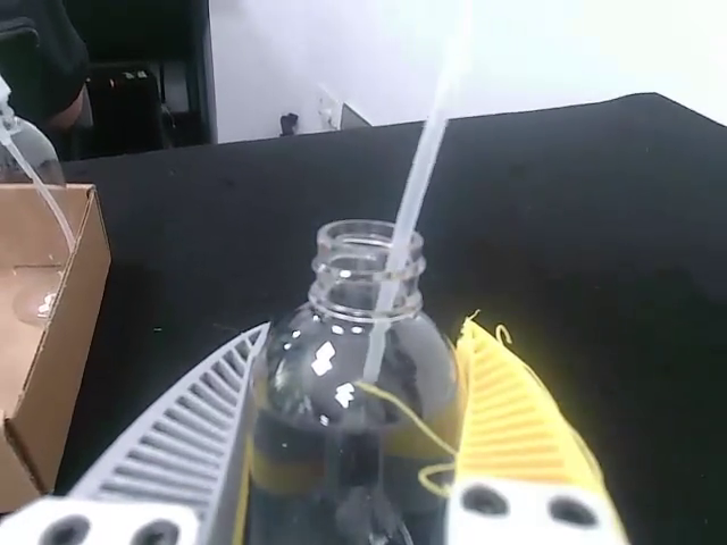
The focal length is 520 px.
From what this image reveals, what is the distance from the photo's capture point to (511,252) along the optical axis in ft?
1.262

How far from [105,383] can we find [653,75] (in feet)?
2.662

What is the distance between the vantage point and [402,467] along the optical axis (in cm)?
10.1

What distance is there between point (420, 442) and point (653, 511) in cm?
18.6

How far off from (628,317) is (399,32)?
0.949 metres

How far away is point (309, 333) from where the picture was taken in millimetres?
110

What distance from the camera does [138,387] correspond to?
0.260 m

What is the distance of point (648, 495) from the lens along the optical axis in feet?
0.755

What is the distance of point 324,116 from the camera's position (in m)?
1.475

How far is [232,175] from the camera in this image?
46.1 centimetres

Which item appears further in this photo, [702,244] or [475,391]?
[702,244]

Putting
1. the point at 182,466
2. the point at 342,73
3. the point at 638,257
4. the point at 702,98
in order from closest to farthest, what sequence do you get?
1. the point at 182,466
2. the point at 638,257
3. the point at 702,98
4. the point at 342,73

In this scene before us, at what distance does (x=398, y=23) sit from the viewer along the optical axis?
1.107 metres

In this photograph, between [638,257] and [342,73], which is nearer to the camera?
[638,257]

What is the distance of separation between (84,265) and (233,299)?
8.4cm

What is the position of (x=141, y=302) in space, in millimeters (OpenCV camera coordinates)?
(-126, 22, 312)

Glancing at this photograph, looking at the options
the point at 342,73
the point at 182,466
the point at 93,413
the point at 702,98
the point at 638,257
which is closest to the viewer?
the point at 182,466

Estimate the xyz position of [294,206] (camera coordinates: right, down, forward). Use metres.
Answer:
(-0.045, -0.049, 0.422)

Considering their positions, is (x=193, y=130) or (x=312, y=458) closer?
(x=312, y=458)

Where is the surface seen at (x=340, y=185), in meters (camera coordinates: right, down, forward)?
(-0.009, -0.071, 0.457)

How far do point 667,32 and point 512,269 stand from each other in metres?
0.580

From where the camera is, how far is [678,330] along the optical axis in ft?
1.065

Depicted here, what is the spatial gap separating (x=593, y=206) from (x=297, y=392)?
42.5cm
